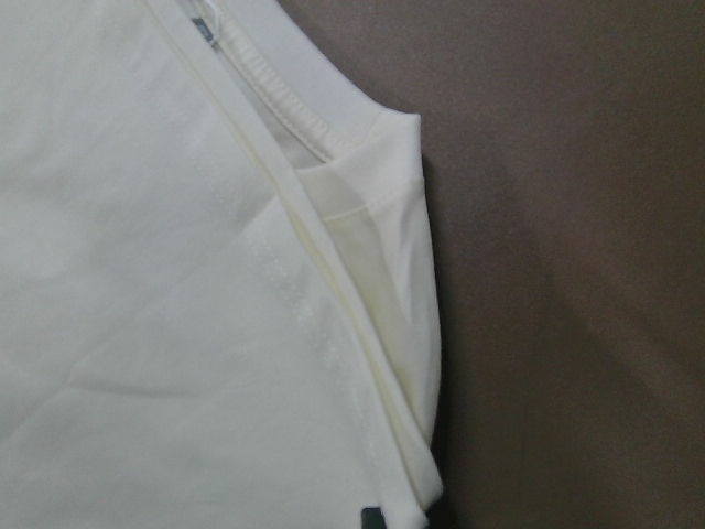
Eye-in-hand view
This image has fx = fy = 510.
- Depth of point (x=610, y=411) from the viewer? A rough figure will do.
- About 7 inches
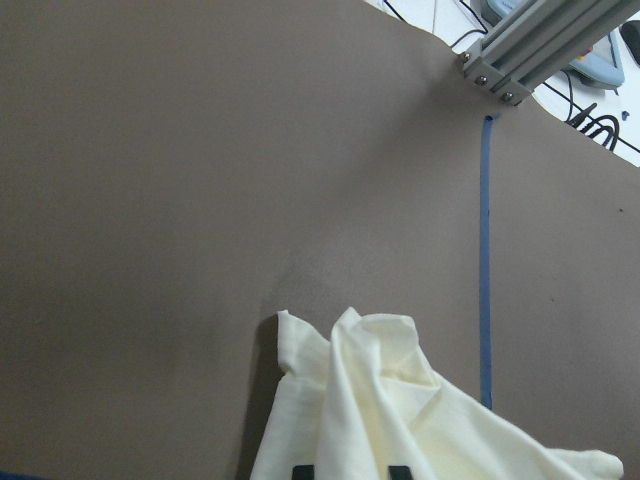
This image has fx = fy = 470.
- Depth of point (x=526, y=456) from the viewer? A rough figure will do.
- About 10 inches
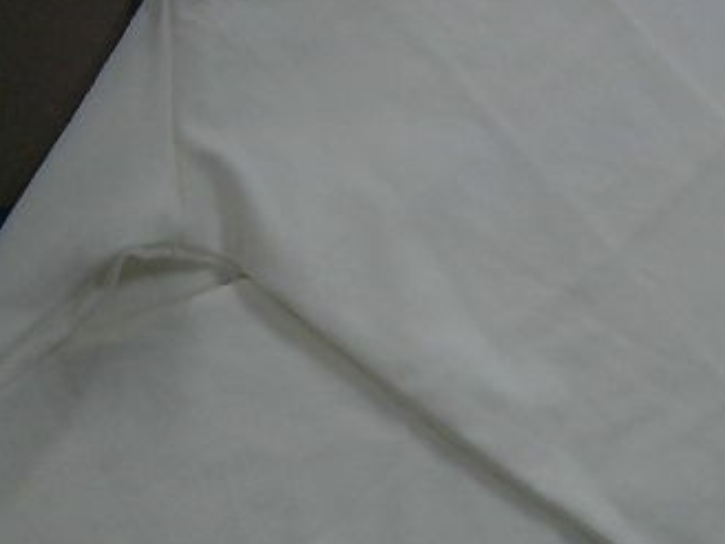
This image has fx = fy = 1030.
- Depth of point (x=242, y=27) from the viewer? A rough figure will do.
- About 11 inches
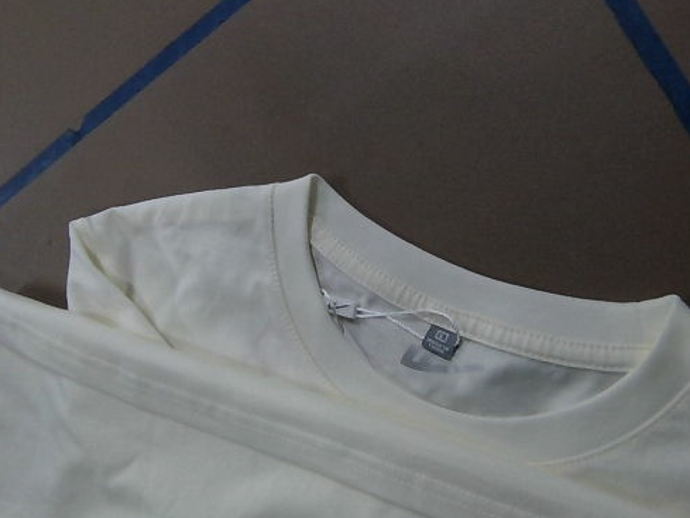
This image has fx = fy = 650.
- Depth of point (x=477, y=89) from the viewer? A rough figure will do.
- About 11 inches
